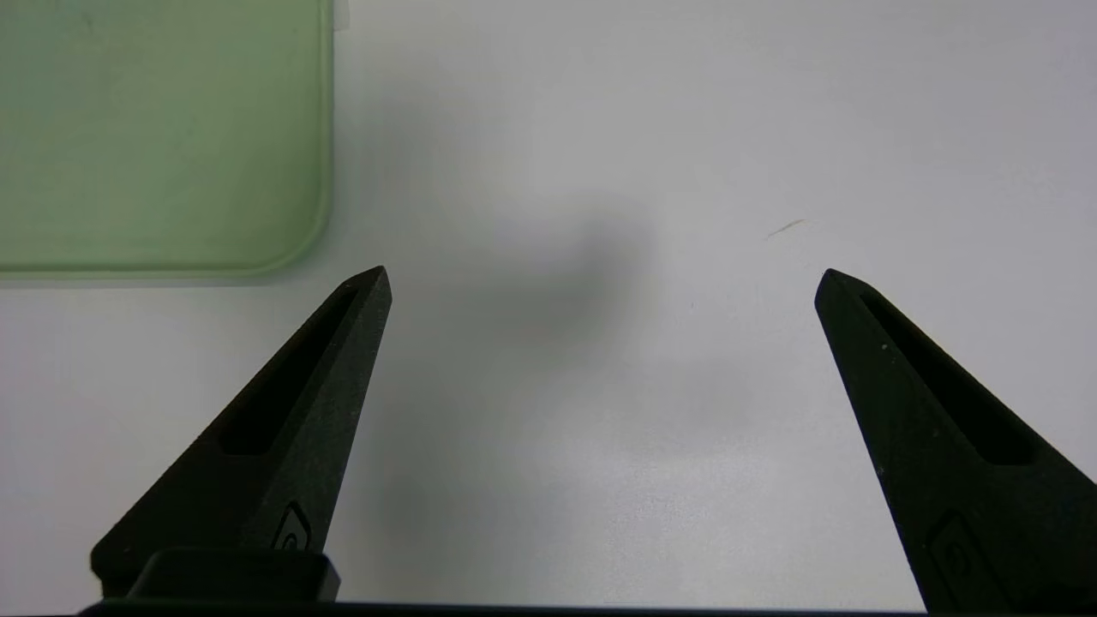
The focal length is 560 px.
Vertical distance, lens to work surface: 24.1 cm
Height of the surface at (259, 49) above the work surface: 0.0 cm
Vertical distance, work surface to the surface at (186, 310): 0.0 cm
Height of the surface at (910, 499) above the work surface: 15.7 cm
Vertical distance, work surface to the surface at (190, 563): 18.5 cm
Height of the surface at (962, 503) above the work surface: 16.9 cm
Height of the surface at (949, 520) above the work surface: 16.6 cm
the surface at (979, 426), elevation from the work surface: 16.4 cm
